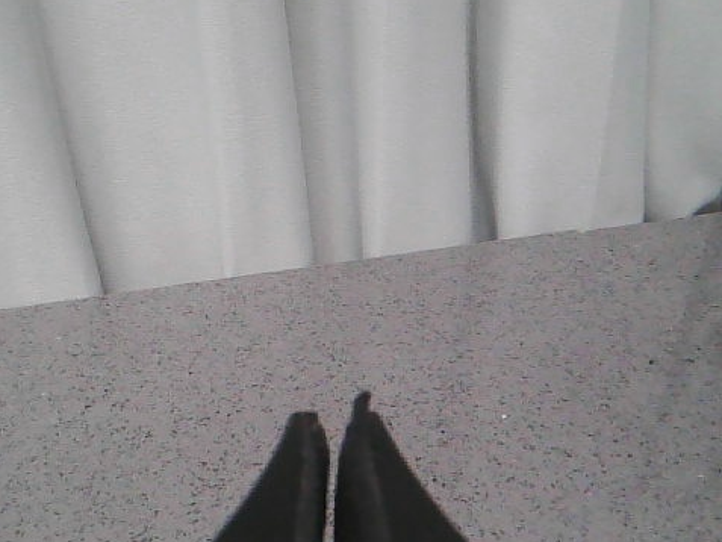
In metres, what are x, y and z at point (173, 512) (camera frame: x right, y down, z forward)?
(-0.091, 0.116, 0.361)

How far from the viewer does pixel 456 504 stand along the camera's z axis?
366mm

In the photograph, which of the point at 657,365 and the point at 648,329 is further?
the point at 648,329

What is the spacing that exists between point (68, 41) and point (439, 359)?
31.6cm

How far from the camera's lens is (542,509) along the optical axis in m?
0.362

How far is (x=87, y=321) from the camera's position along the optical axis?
1.656 feet

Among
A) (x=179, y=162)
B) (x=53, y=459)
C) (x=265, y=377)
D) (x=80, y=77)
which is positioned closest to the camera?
(x=53, y=459)

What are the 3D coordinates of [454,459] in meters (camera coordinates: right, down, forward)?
(0.049, 0.098, 0.392)

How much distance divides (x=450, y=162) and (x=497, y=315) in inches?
5.29

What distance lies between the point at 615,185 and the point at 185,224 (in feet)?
1.125

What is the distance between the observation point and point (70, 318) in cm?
50.8

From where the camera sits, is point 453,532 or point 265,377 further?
point 265,377

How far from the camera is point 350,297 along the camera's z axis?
0.531 m

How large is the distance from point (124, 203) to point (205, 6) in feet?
0.530

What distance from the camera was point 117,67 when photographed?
0.491 m

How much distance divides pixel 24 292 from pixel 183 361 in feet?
0.467

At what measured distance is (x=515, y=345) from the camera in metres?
0.479

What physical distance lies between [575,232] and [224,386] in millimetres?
325

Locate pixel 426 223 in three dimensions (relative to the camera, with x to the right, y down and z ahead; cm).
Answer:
(5.2, -3.8, 58.9)

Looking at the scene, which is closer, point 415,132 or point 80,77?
point 80,77

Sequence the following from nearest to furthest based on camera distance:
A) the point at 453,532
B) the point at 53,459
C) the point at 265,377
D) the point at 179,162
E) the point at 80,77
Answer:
the point at 453,532 → the point at 53,459 → the point at 265,377 → the point at 80,77 → the point at 179,162

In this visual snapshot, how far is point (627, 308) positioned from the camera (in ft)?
1.692

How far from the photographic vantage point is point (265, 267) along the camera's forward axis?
56.0 centimetres
